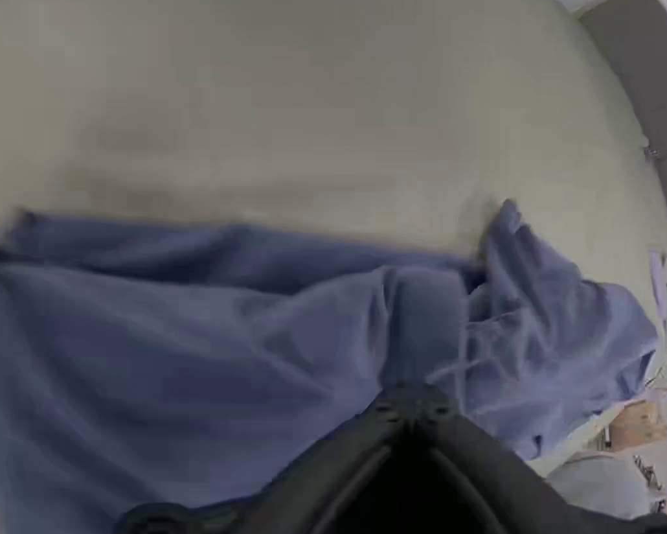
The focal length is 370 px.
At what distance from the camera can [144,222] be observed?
14.3cm

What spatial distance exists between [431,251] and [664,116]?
1.006m

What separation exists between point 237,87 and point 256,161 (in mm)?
46

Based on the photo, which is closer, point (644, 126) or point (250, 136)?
point (250, 136)

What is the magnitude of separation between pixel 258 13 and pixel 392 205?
0.157 m

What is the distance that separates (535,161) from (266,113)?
33.6cm

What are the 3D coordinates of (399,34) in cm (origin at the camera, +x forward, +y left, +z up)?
(29.0, -5.2, 21.4)

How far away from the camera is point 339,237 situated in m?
0.196

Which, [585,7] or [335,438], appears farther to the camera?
[585,7]

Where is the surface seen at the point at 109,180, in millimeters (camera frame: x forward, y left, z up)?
(139, 98, 33)

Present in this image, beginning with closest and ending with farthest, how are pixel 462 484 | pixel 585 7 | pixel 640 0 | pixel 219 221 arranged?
pixel 462 484 → pixel 219 221 → pixel 640 0 → pixel 585 7

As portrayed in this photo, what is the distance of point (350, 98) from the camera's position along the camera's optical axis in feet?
0.762

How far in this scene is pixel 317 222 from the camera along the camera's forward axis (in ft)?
0.634

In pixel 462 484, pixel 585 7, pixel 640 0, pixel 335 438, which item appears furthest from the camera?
pixel 585 7

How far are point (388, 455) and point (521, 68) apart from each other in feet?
1.896

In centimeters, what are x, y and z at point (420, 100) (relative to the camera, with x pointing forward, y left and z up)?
(27.8, -6.8, 13.9)

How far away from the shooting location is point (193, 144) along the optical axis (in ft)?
0.537

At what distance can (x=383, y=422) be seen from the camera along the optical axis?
0.087m

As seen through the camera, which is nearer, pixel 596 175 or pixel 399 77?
pixel 399 77

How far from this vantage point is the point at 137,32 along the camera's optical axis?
155mm

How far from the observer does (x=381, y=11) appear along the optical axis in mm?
285

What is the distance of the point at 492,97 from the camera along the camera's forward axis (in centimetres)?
36.3

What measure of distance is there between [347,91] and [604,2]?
127.9 cm
